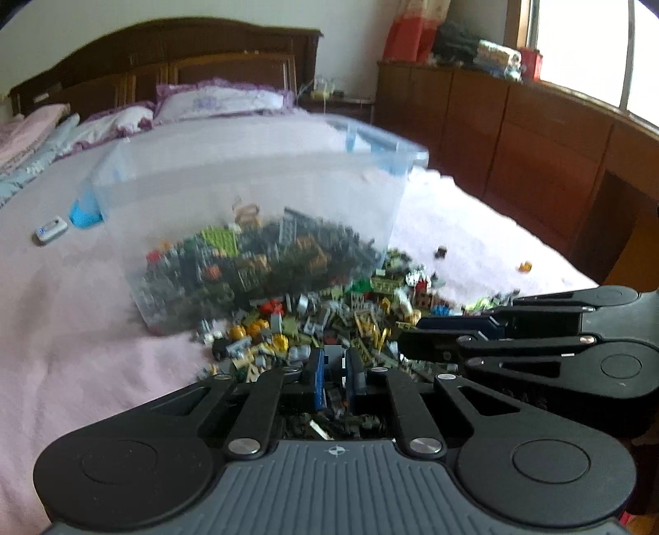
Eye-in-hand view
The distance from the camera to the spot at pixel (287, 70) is 59.3 in.
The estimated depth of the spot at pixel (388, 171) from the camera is 9.5 in.
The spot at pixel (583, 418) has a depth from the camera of 2.9 in.
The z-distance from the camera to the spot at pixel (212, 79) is 53.2 in.
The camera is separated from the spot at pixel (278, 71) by 58.5 in.
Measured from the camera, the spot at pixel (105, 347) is 8.1 in away.
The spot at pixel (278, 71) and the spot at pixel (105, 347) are 72.1 in apart.
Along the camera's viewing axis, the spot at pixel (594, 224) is 33.4 in out.
